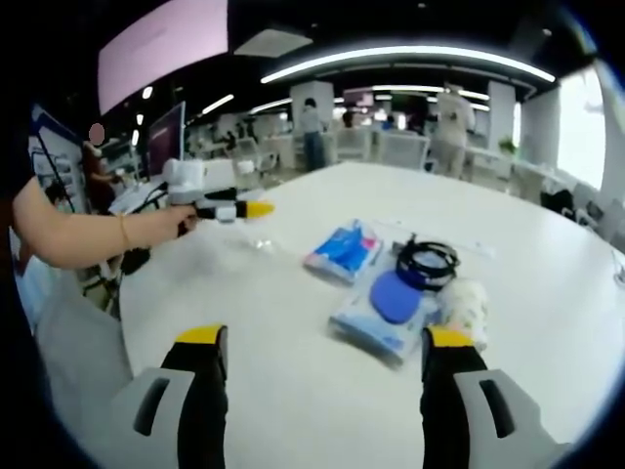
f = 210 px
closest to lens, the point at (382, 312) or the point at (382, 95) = point at (382, 312)
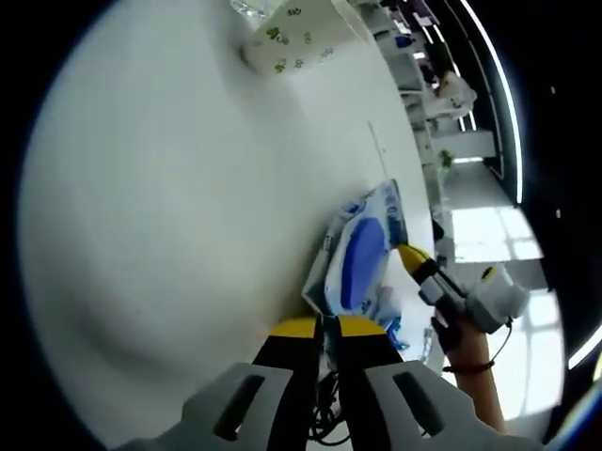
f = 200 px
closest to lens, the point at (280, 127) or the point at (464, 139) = point at (280, 127)
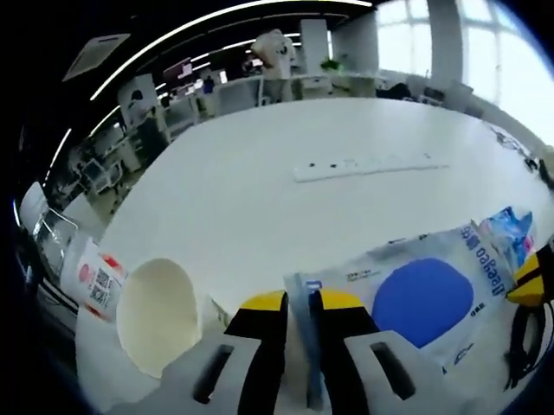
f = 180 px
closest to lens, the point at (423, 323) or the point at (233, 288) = point at (423, 323)
